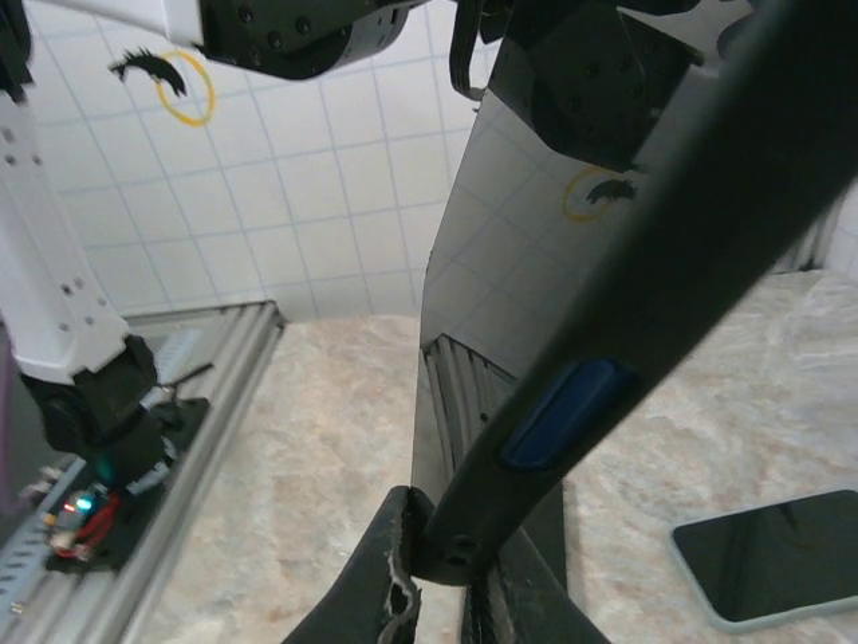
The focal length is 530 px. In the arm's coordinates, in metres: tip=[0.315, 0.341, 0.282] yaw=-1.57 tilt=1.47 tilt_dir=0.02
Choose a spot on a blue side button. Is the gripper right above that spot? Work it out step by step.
Blue side button: pixel (563, 409)
Where the gripper would land: below the image
Gap right in the image ~ 0.017 m
Gap up in the image ~ -0.021 m, ignoring height (the point only appears above the landing spot because of the viewpoint)
Image right, in the arm's axes = (cos(yaw), sin(yaw)) = (cos(-1.57), sin(-1.57)) = (0.001, -1.000)
Image up, in the arm's axes = (-sin(yaw), cos(yaw)) = (1.000, 0.001)
Move = gap right * image right + gap up * image up = 0.017 * (0.001, -1.000) + (-0.021) * (1.000, 0.001) = (-0.021, -0.017) m
Target = tip + move = (0.315, 0.341) + (-0.021, -0.017) = (0.294, 0.324) m
Length of the move = sqrt((-0.021)**2 + (-0.017)**2) = 0.027 m
Lined up (within 0.02 m)? 0.027 >= 0.02, so no
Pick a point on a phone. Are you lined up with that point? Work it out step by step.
Phone: pixel (775, 558)
Where the gripper would land: below the image
Gap right in the image ~ 0.189 m
Gap up in the image ~ 0.150 m
Image right, in the arm's axes = (cos(yaw), sin(yaw)) = (cos(-1.57), sin(-1.57)) = (0.001, -1.000)
Image up, in the arm's axes = (-sin(yaw), cos(yaw)) = (1.000, 0.001)
Move = gap right * image right + gap up * image up = 0.189 * (0.001, -1.000) + 0.150 * (1.000, 0.001) = (0.150, -0.189) m
Target = tip + move = (0.315, 0.341) + (0.150, -0.189) = (0.465, 0.152) m
Length of the move = sqrt(0.150**2 + (-0.189)**2) = 0.241 m
Lined up (within 0.02 m)? 0.241 >= 0.02, so no
